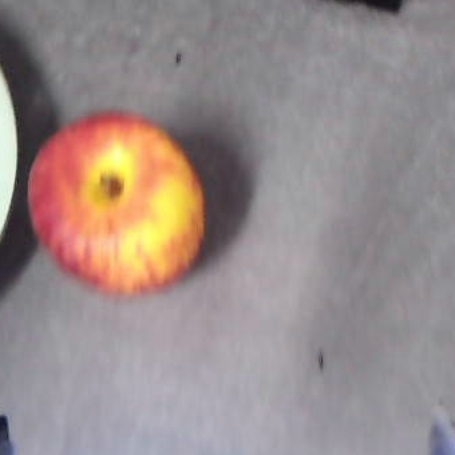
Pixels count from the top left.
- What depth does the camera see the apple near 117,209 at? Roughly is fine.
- About 24 centimetres.
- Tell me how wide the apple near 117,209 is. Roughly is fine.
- About 7 centimetres.
